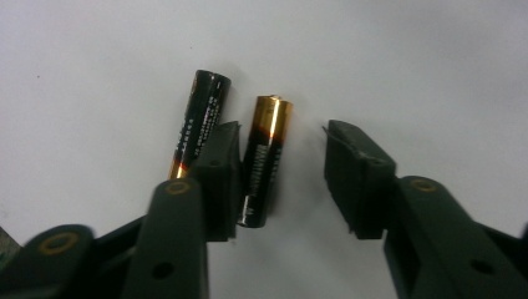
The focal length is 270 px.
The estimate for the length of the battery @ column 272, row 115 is 5.0cm.
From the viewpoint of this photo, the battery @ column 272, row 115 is 10.1cm away.
